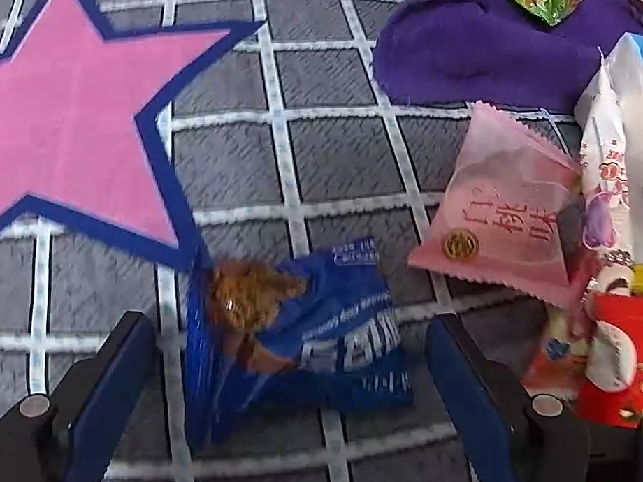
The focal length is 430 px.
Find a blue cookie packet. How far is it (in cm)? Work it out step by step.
Location: (330, 349)
Edge pixels: (185, 360), (394, 315)
Apparent size = sqrt((394 - 185)^2 + (360 - 315)^2) = 214 px
True size: about 5.6 cm
Distance = focal length * true size / apparent size = 430 * 5.6 / 214 = 11.3 cm
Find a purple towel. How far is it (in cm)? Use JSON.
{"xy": [458, 40], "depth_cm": 14.9}
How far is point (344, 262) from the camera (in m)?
0.12
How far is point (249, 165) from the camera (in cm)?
14.6
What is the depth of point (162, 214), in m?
0.14
